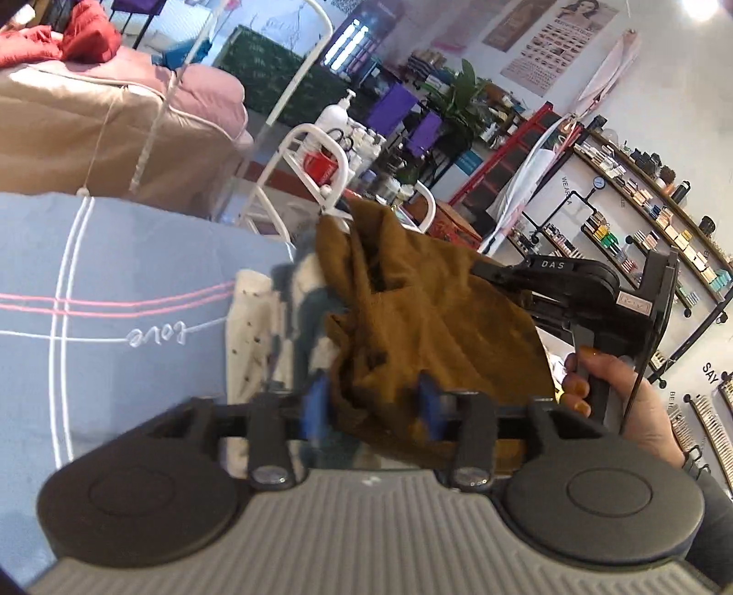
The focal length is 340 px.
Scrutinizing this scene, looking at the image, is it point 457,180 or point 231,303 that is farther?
point 457,180

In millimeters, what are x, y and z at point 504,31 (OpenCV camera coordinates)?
(1359, -2581, 2408)

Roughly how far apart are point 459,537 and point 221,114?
1.16 m

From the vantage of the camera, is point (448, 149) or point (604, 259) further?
point (448, 149)

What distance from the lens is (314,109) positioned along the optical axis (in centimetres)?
315.9

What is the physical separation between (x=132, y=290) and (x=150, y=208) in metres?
0.14

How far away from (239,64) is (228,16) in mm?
549

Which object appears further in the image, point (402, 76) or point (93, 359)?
point (402, 76)

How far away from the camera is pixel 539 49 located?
7.118 feet

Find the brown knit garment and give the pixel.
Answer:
(412, 311)

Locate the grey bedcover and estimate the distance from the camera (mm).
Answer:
(114, 256), 294 mm

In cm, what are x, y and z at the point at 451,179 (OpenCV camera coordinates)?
(74.0, -100.1, 282.4)

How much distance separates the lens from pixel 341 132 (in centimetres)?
85.6

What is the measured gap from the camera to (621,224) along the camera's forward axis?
1.78 metres

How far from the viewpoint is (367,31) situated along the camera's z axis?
2857mm

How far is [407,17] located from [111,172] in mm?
3571

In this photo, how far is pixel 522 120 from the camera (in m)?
2.29

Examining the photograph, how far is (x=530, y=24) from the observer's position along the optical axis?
2202 millimetres

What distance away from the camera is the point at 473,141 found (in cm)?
261.5
